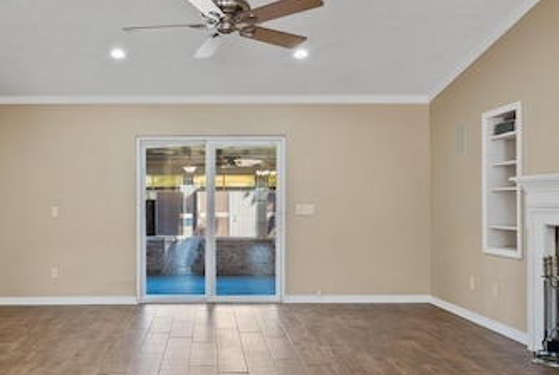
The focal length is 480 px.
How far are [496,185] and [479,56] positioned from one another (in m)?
1.31

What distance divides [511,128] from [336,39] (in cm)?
187

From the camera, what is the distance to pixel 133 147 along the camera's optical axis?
18.8ft

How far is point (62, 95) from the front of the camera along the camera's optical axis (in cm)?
554

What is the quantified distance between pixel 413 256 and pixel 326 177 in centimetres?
145

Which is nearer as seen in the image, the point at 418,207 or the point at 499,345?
the point at 499,345

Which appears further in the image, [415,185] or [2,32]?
[415,185]

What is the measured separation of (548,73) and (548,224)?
121 centimetres

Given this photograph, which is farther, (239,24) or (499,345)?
(499,345)

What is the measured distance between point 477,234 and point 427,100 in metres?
1.92

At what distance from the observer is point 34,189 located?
18.1ft

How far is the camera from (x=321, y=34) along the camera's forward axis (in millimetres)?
4666

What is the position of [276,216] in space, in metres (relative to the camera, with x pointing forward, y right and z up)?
(5.98, -0.07, -0.36)

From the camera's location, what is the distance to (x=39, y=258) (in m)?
5.49

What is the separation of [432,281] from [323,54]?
307cm

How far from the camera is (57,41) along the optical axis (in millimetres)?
4440

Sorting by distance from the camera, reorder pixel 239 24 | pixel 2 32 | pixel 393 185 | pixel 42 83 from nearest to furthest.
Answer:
pixel 239 24, pixel 2 32, pixel 42 83, pixel 393 185

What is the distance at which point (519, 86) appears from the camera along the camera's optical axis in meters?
4.56

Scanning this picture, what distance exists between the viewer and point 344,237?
6.08 metres

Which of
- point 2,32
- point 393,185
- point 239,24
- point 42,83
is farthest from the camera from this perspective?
point 393,185

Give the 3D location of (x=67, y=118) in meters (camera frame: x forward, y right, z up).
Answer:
(5.62, -2.63, 0.85)

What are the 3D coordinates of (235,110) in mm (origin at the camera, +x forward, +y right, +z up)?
(5973, -577, 958)

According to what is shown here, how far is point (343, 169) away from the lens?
6.12m
